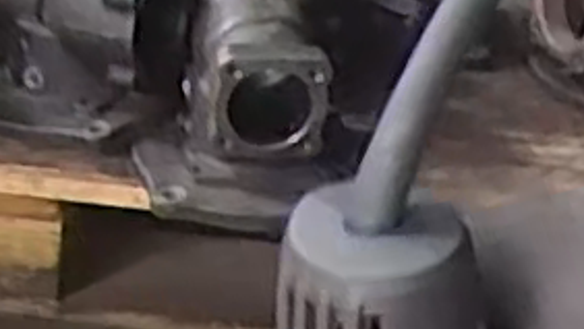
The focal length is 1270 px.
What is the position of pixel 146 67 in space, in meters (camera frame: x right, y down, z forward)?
(-0.093, -0.062, 0.806)

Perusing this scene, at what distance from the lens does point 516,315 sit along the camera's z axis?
322 millimetres

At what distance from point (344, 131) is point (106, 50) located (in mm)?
168

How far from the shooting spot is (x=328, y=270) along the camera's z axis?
0.944 ft

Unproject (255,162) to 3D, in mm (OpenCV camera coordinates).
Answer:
(-22, -1, 777)

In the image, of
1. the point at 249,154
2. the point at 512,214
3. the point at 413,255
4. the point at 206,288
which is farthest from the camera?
the point at 206,288

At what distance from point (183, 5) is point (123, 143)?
0.336 ft

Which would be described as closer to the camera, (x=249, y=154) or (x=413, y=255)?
(x=413, y=255)

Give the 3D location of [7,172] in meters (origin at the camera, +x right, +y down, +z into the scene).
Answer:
(-0.180, 0.005, 0.792)

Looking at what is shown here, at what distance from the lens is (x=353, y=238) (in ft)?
0.963

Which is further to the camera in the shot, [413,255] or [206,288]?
[206,288]

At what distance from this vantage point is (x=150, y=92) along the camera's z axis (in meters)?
0.819

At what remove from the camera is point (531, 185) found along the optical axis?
0.867m

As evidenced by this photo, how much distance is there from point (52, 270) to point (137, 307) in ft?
0.220

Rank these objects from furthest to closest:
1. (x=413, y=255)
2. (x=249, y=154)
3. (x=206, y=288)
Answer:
(x=206, y=288) → (x=249, y=154) → (x=413, y=255)

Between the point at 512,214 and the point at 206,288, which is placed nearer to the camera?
the point at 512,214

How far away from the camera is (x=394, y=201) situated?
0.961 feet

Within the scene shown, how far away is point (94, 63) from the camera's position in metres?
0.804

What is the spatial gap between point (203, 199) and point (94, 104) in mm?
109

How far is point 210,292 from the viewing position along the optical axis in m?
0.881

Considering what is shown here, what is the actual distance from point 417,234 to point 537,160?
2.008 ft

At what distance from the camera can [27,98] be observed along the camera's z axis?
81.3 centimetres

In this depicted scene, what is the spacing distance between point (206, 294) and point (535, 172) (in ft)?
0.785
